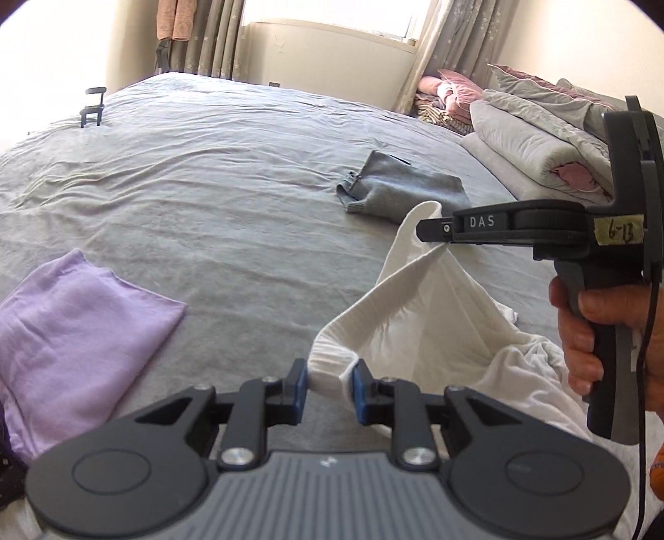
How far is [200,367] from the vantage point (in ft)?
0.73

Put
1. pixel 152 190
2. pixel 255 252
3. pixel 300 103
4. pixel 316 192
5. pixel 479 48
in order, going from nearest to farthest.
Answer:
pixel 255 252 → pixel 152 190 → pixel 316 192 → pixel 300 103 → pixel 479 48

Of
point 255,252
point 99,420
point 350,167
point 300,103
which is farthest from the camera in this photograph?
point 300,103

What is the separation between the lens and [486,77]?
1.86 m

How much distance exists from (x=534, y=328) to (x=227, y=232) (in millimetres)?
425

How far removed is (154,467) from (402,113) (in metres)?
2.51

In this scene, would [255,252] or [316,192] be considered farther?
[316,192]

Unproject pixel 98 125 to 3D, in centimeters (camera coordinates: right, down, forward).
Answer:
(-62.6, -45.7, 58.4)

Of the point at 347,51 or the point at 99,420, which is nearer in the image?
the point at 99,420

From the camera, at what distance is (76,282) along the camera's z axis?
22.2 centimetres

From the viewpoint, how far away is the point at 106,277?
244 millimetres

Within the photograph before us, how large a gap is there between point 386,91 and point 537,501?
2642mm

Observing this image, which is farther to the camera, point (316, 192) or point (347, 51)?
point (347, 51)

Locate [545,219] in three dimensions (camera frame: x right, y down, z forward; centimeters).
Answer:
(10.3, -3.5, 11.8)

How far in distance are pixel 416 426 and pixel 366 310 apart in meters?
0.11

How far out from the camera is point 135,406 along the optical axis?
0.602ft

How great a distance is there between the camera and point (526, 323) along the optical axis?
1.196 feet

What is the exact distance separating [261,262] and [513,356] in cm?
26.6

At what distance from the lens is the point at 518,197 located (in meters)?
0.80

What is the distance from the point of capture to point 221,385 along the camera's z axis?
21.7cm

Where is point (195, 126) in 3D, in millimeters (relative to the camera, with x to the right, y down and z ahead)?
(-319, -400, 624)

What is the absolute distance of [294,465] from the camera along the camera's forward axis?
0.06 meters

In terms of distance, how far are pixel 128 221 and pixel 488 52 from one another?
2.78 m
